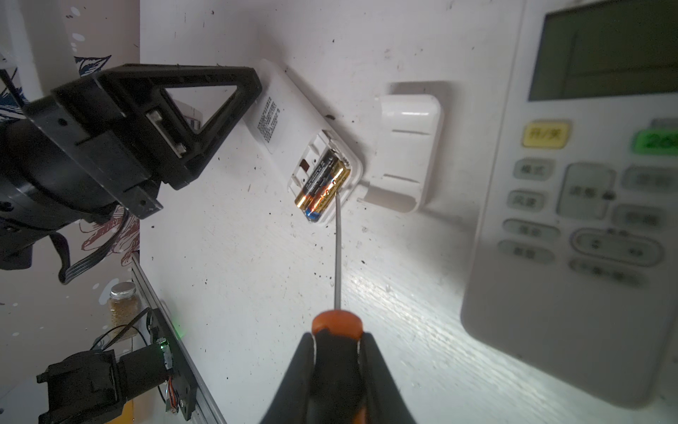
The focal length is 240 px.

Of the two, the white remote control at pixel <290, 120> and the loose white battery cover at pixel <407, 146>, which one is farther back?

the white remote control

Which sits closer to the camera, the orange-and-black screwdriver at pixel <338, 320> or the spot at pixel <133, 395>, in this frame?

the orange-and-black screwdriver at pixel <338, 320>

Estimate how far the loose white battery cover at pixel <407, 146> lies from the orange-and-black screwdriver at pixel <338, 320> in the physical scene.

approximately 8.6 centimetres

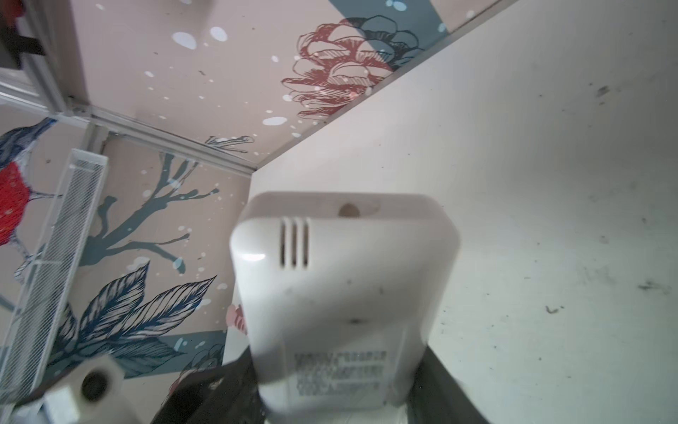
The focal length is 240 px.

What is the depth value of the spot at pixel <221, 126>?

approximately 58.3 centimetres

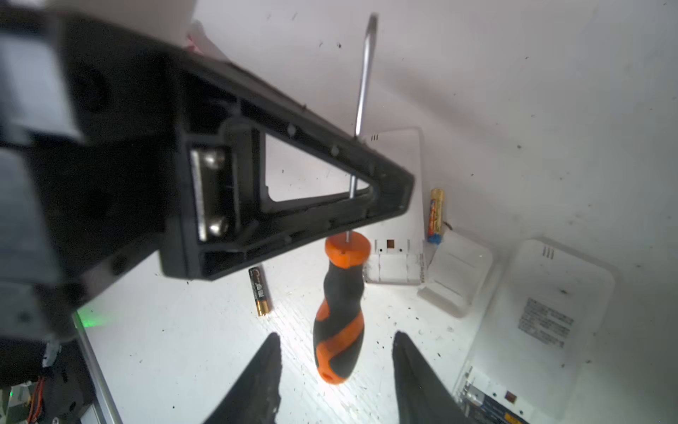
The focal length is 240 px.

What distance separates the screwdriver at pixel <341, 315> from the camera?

approximately 10.8 centimetres

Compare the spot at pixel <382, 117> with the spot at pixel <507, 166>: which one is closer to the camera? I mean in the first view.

the spot at pixel <507, 166>

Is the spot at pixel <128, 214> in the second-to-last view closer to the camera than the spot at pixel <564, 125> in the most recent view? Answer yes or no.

no

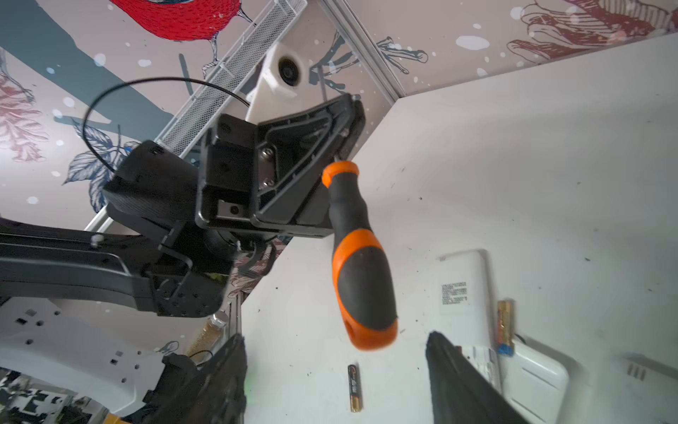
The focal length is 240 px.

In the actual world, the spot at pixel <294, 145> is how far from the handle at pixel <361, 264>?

approximately 10.0 centimetres

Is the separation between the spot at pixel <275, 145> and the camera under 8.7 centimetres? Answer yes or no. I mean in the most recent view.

no

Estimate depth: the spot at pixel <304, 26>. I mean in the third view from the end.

approximately 32.7 centimetres

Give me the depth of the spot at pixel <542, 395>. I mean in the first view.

approximately 9.8 centimetres

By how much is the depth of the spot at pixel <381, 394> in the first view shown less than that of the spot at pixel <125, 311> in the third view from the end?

50.5 centimetres

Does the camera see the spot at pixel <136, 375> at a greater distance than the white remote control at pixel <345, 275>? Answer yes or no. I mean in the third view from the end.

yes

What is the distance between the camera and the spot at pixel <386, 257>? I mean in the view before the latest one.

approximately 19.7 centimetres

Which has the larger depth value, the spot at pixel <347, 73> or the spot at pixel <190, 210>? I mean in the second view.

the spot at pixel <190, 210>

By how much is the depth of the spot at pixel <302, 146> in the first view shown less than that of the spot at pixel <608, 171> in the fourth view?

7.0 centimetres

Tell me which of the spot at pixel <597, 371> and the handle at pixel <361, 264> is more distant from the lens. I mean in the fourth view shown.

the spot at pixel <597, 371>

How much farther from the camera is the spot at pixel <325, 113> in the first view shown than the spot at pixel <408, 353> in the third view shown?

8.3 centimetres

